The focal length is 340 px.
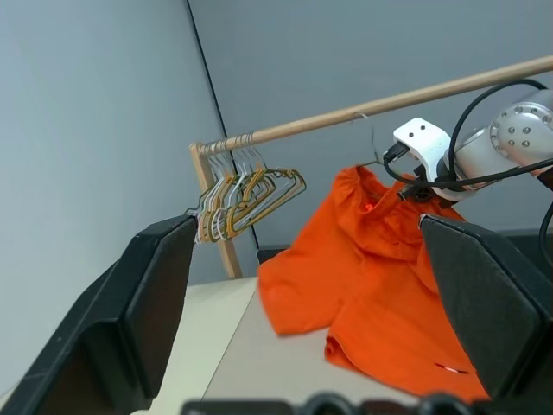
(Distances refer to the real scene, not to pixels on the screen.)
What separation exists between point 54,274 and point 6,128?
29.6cm

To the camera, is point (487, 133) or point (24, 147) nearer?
point (487, 133)

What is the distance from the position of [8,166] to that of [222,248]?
17.41 inches

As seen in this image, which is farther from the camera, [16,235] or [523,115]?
[16,235]

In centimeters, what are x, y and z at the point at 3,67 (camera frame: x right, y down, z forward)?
(-53.5, -27.7, 65.6)

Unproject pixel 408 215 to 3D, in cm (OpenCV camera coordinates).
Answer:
(18.5, 1.0, 48.4)

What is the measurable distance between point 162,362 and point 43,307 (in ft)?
2.376

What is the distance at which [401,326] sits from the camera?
444mm

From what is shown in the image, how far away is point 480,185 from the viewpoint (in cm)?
35.5

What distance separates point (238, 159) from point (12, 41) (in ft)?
1.677

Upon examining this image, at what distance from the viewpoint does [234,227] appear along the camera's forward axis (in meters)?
0.665

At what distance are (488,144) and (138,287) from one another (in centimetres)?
36.4

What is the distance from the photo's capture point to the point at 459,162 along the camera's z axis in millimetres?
361

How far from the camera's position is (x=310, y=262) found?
575 mm

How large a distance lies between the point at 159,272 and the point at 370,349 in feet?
1.369

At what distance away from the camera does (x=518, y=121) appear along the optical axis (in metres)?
0.308

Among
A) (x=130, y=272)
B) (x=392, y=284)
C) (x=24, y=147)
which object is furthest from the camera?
(x=24, y=147)

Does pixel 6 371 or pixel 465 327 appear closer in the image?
pixel 465 327

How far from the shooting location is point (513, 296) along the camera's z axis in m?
0.065

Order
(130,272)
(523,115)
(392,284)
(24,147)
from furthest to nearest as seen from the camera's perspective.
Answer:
(24,147) > (392,284) > (523,115) > (130,272)

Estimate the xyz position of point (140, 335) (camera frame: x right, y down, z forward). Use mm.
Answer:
(-27, 25, 65)

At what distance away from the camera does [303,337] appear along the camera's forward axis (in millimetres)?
489

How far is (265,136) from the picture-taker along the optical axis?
69.6 cm
